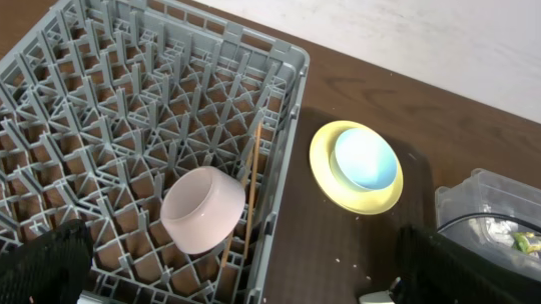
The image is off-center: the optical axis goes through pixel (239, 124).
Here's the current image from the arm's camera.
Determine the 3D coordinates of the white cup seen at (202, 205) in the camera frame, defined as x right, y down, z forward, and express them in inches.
[-1.7, 3.9, 15.6]
